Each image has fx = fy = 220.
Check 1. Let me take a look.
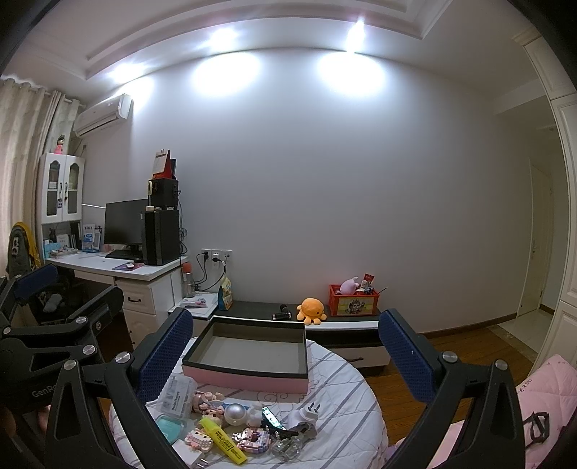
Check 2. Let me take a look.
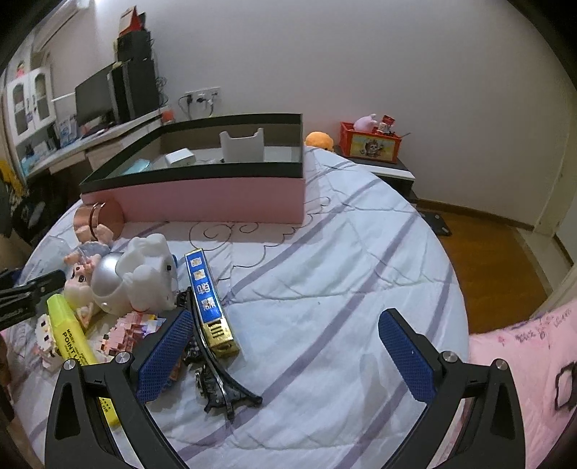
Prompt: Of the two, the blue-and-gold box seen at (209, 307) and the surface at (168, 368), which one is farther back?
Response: The blue-and-gold box seen at (209, 307).

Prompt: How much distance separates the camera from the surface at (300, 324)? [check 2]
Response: Roughly 5.2 inches.

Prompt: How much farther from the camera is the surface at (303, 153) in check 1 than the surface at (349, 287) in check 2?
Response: 53.0 inches.

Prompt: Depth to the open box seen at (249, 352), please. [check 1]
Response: Roughly 21.7 inches.

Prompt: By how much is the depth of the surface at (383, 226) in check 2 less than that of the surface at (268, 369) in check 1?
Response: 11.2 inches.

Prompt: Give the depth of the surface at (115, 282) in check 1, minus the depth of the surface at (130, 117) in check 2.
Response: 10.5 inches.

